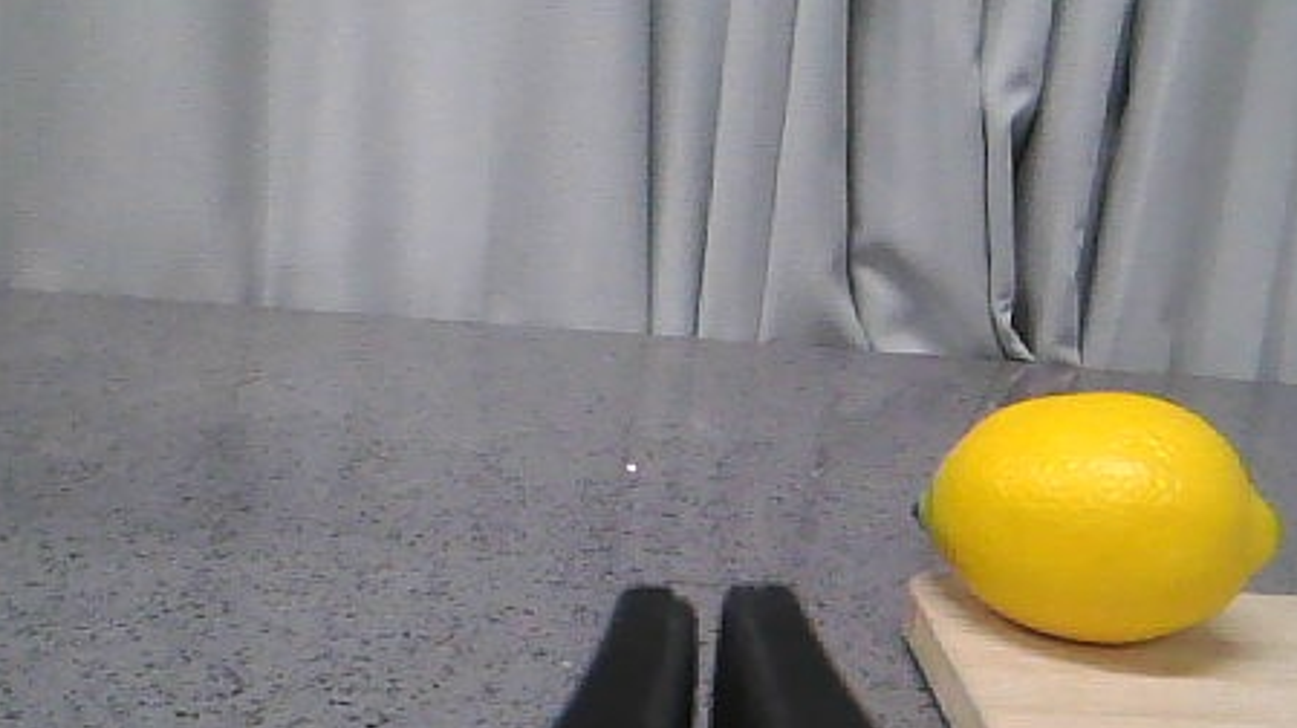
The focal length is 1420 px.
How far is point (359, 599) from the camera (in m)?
0.41
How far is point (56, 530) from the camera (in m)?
0.43
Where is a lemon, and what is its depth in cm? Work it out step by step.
Pixel: (1096, 515)
Edges: (998, 414), (1202, 619)
Apparent span = √((1202 - 998)² + (619 - 414)²) = 289 px
True span ≈ 7.2 cm
Depth = focal length × true span / apparent span = 1420 × 7.2 / 289 = 35.4 cm
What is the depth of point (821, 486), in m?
0.54
